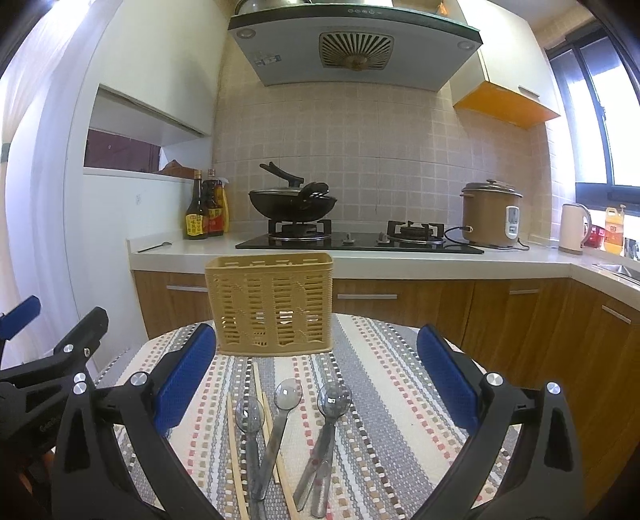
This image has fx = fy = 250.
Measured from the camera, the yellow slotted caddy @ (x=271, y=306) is 33.6 centimeters away.
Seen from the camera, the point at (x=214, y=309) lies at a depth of 33.5 centimeters.
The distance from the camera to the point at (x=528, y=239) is 105.3 centimeters.
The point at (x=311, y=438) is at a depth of 20.6 centimeters.
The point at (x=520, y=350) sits 59.4 centimeters from the camera.
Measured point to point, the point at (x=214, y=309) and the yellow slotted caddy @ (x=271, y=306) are 8.8 centimeters apart.
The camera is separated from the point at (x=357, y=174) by 107.3 centimeters.
